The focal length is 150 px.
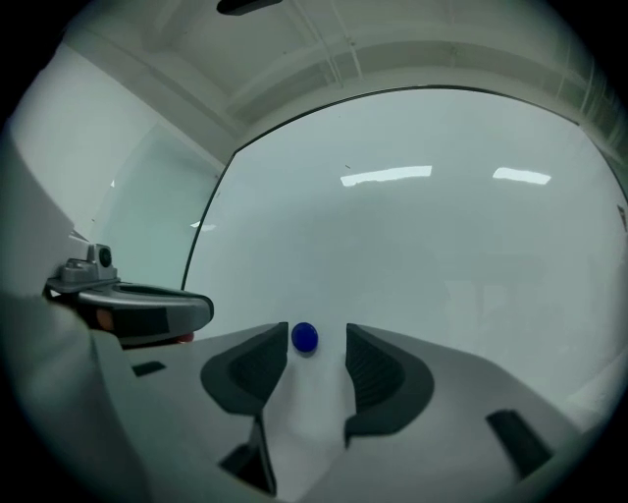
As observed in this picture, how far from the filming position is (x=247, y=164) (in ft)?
1.16

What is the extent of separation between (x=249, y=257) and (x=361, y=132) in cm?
27.7

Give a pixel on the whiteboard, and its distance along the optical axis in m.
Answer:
[422,247], 0.120 m

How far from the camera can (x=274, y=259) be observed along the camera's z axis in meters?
0.20

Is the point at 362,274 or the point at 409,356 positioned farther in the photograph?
the point at 362,274

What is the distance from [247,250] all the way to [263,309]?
102mm

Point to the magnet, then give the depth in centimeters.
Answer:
(305, 337), 13.5 centimeters

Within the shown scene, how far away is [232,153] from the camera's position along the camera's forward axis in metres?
1.66

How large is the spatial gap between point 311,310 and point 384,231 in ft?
0.37

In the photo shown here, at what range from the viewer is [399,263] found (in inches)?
4.96

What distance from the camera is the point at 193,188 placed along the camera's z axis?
114.4 centimetres

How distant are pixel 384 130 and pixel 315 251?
221 mm

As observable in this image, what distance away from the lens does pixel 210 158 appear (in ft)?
4.22

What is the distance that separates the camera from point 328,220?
0.579ft

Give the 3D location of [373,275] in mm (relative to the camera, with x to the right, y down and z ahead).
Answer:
(55, 24, 134)

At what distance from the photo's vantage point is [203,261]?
0.30 metres

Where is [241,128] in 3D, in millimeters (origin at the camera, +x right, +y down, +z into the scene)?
(-1119, -1873, 1756)

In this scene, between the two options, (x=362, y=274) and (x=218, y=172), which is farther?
(x=218, y=172)

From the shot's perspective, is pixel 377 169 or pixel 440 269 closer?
pixel 440 269
